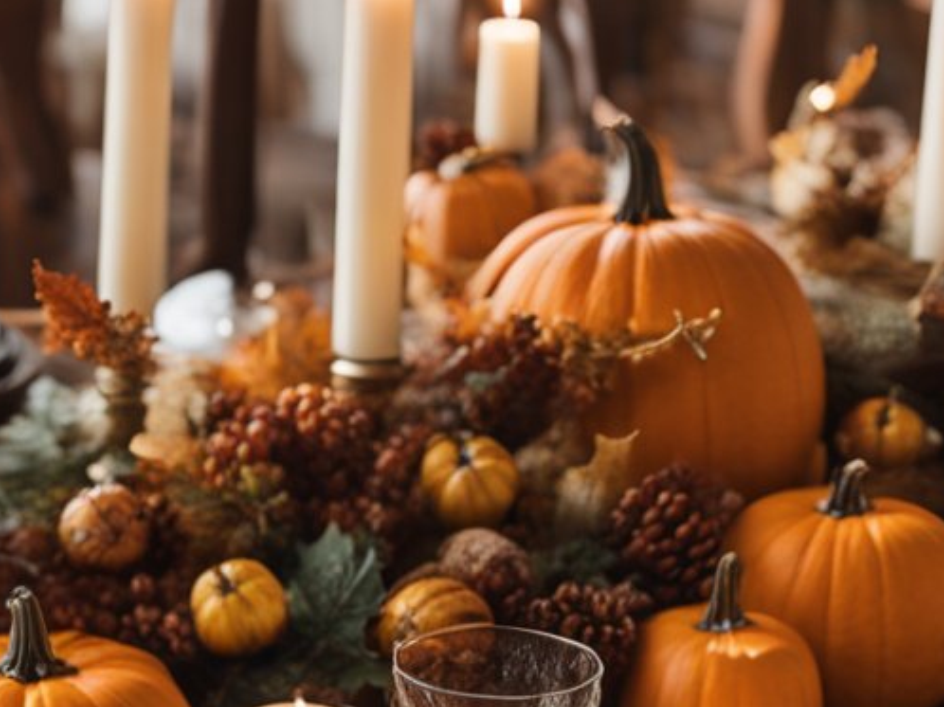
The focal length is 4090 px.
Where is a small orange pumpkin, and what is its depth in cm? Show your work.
Pixel: (645, 300)
Edge pixels: (552, 211), (808, 452)
Span in the image = √((808 - 552)² + (452 - 211)²) = 352 px
True span ≈ 15.7 cm
Distance from the camera = focal length × true span / span in the image = 4090 × 15.7 / 352 = 182.4 cm
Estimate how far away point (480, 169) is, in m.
2.065
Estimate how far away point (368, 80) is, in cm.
177.3
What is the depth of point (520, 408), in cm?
174.9
